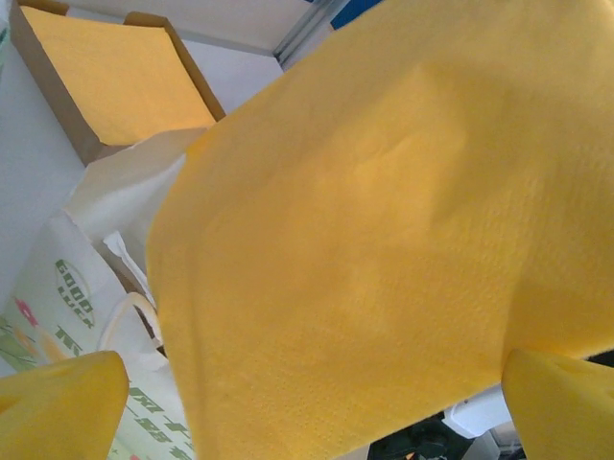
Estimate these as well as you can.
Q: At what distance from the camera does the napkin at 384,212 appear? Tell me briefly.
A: The distance from the camera to the napkin at 384,212 is 10.9 centimetres.
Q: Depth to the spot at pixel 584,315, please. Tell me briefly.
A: The z-distance from the camera to the spot at pixel 584,315 is 8.6 centimetres.
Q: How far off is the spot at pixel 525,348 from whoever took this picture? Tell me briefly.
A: The distance from the camera to the spot at pixel 525,348 is 9.0 centimetres.
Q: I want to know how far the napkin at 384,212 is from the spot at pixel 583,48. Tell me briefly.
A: Going straight from the napkin at 384,212 to the spot at pixel 583,48 covers 6.4 centimetres.
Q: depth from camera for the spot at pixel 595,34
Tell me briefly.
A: The spot at pixel 595,34 is at a depth of 9.4 centimetres.
